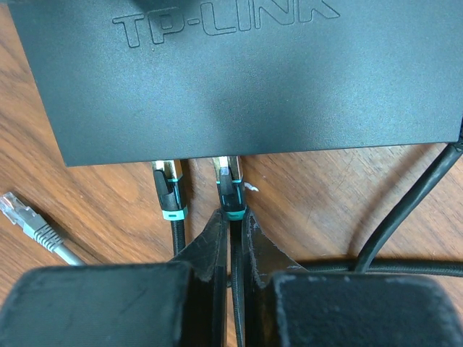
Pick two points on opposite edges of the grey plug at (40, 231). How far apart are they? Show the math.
Actual span ≈ 1.3 cm
Edge pixels: (34, 240), (47, 223)
Span in the image = sqrt((47 - 34)^2 + (240 - 223)^2) = 21 px
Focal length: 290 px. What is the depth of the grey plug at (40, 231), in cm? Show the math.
Depth = focal length * actual span / span in the image = 290 * 1.3 / 21 = 18.0 cm
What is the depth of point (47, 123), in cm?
14.9
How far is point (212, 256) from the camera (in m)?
0.09
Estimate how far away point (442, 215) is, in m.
0.14
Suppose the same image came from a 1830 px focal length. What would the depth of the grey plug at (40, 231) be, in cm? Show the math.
Depth = focal length * actual span / span in the image = 1830 * 1.3 / 21 = 113.3 cm
